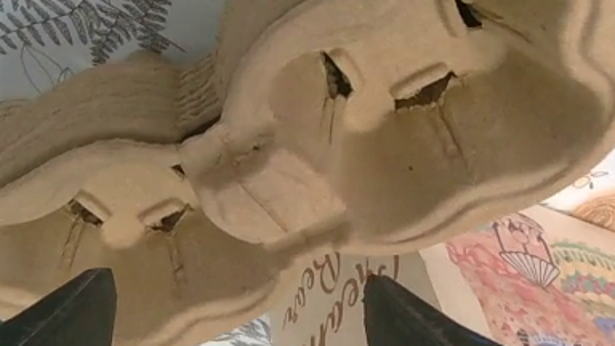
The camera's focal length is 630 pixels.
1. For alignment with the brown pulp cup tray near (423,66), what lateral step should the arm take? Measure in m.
0.061 m to the right.
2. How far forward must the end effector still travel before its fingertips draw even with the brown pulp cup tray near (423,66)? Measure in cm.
8.7 cm.
